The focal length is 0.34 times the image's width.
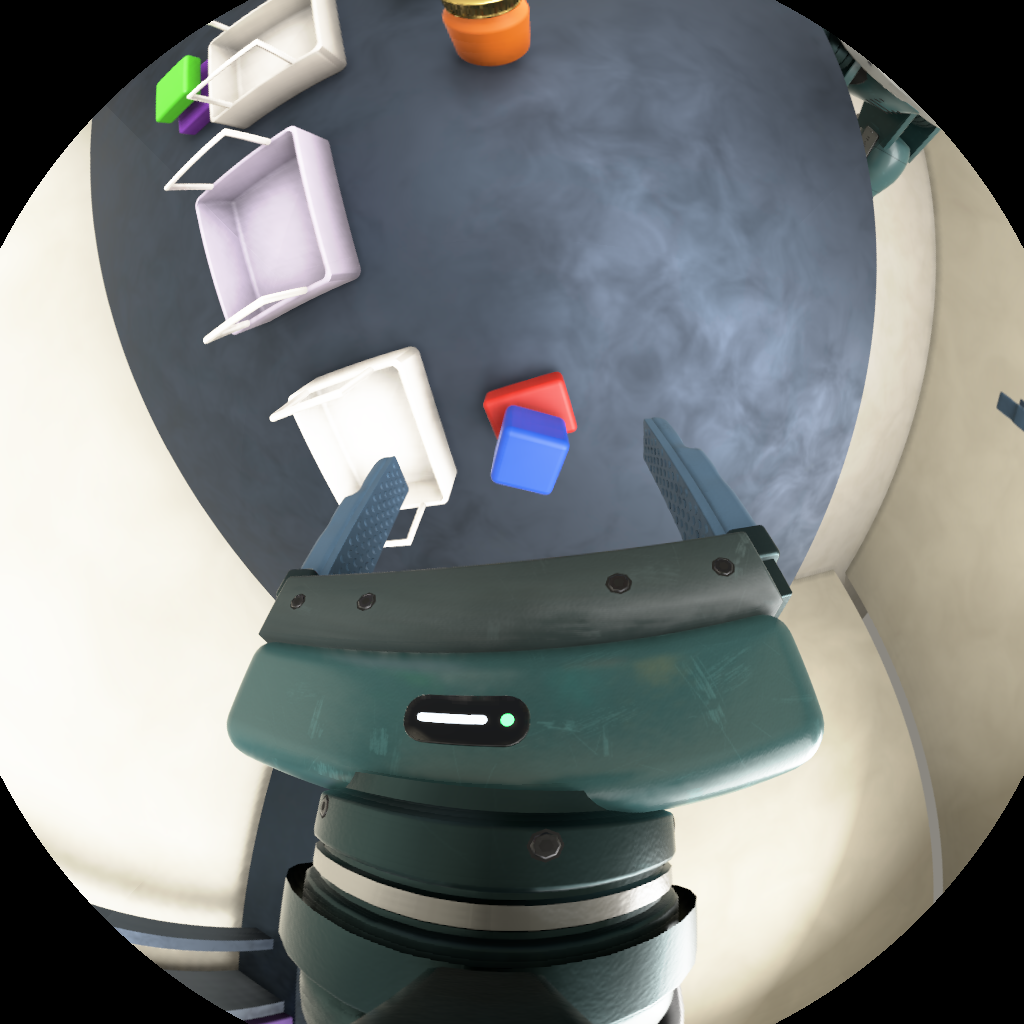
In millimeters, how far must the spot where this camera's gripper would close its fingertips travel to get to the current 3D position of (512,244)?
193

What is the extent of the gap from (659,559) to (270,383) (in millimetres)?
393

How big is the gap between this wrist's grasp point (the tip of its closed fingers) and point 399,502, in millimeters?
58

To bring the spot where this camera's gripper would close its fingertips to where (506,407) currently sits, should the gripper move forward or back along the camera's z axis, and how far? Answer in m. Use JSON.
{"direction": "forward", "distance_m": 0.125}

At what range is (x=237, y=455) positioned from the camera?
34.8 cm

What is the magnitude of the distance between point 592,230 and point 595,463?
0.718ft

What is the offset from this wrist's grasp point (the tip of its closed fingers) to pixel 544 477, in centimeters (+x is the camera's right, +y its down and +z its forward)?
(2.2, 0.0, 10.7)

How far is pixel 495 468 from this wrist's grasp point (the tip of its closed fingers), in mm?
107

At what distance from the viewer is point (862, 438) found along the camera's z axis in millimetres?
1066

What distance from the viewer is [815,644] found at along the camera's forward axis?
135.3 cm

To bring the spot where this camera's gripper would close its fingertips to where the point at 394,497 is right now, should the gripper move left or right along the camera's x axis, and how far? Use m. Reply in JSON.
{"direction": "left", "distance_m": 0.054}

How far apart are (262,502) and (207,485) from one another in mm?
118

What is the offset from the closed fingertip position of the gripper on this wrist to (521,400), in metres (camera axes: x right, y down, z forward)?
(0.005, -0.065, 0.120)

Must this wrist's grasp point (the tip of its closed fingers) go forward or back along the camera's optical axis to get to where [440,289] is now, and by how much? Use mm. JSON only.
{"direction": "forward", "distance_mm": 89}

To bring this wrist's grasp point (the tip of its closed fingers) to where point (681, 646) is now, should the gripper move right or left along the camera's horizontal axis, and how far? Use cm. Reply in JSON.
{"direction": "right", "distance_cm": 2.3}

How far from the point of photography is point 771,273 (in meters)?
0.195

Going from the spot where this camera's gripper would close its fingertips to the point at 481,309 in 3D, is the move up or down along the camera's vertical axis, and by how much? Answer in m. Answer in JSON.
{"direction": "up", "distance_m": 0.140}

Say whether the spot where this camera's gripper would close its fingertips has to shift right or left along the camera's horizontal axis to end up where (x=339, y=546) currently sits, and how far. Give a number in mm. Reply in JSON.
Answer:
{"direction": "left", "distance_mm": 60}

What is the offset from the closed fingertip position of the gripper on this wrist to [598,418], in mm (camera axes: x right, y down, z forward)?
(78, -61, 157)

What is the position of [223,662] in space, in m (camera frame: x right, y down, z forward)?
(-0.798, 0.416, 0.661)
